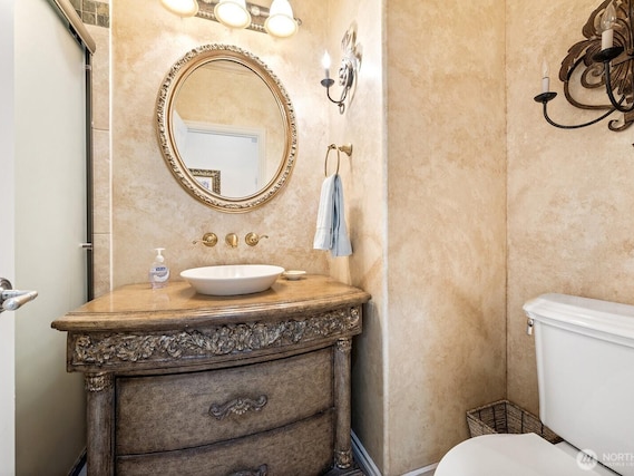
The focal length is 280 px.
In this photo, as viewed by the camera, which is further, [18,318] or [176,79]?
[176,79]

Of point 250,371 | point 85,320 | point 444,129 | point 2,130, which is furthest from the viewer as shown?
point 444,129

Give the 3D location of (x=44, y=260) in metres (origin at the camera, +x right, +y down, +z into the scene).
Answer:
(-1.00, 0.08, 1.06)

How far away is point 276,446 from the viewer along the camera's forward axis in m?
1.07

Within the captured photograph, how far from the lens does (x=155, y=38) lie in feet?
4.64

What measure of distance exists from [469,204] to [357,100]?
0.73 metres

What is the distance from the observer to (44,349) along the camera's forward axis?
3.57ft

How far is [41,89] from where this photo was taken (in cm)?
103

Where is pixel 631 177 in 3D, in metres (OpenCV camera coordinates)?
(1.09, -0.21, 0.94)

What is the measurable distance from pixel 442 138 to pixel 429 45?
40 centimetres

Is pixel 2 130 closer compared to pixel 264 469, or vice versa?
pixel 2 130

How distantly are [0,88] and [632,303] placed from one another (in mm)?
1859

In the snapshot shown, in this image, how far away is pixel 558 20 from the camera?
3.76 ft

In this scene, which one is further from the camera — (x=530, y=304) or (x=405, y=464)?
(x=405, y=464)

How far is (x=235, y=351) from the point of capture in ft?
3.20

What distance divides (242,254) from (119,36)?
1.21 metres

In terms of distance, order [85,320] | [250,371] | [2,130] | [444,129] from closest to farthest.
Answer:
1. [2,130]
2. [85,320]
3. [250,371]
4. [444,129]

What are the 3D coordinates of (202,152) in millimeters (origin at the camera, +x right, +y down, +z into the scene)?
(-598, -449, 1486)

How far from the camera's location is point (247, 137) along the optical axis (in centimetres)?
156

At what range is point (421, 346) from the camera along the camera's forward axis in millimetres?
1215

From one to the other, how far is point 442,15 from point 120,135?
1.59 metres

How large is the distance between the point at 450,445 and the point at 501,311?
669 mm

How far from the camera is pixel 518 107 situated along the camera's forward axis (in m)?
1.31
